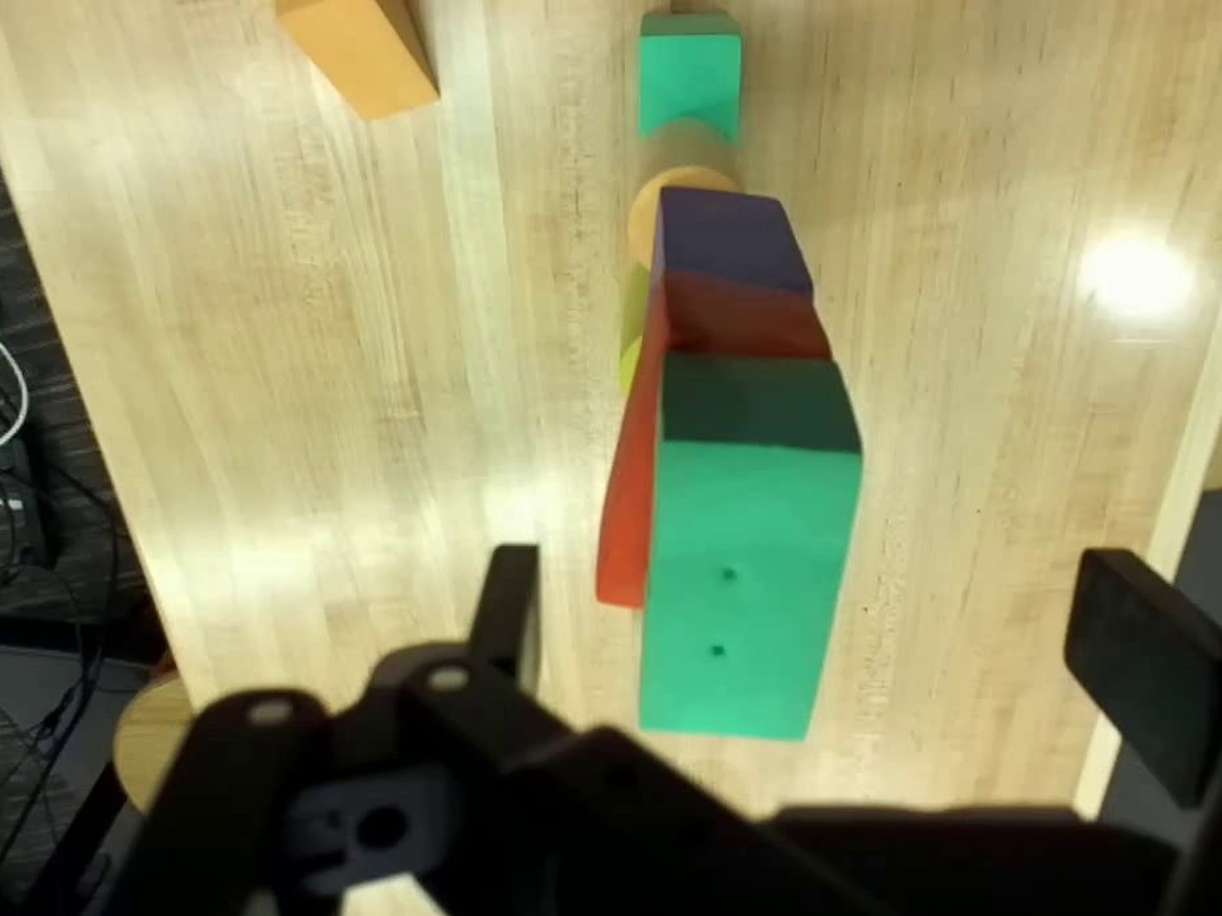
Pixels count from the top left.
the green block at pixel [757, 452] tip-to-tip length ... 3 inches.
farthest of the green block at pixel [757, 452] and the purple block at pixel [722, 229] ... The purple block.
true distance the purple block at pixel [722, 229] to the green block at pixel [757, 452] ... 4 inches.
